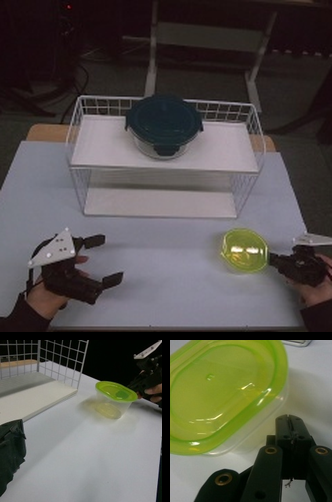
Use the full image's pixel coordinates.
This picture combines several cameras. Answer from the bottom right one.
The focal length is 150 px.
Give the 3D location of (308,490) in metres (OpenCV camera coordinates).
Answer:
(0.029, 0.035, 0.070)

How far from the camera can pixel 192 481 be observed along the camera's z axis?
0.467 feet

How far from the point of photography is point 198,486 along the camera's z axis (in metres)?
0.137

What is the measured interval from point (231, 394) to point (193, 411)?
45mm

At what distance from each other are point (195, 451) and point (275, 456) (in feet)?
0.318

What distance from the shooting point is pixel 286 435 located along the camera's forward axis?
79 mm

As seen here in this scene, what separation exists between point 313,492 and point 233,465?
0.269 ft

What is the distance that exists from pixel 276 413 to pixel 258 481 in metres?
0.078

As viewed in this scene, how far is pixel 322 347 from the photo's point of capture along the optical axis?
0.153 m

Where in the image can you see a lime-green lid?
[214,390]

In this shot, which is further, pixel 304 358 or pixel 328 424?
pixel 304 358

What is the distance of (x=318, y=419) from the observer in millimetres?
121

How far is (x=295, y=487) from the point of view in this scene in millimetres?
99

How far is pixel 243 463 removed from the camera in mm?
130

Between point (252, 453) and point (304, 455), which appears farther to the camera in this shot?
point (252, 453)

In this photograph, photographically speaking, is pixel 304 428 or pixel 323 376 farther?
pixel 323 376

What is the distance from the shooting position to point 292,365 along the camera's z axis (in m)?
0.159

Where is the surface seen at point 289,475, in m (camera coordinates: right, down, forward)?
(0.021, 0.030, 0.077)
